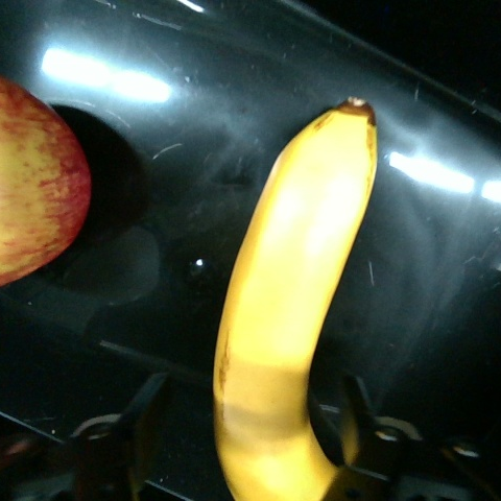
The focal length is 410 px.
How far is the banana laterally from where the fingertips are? 0.8 in right
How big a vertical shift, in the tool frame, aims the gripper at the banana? 3.2 in up
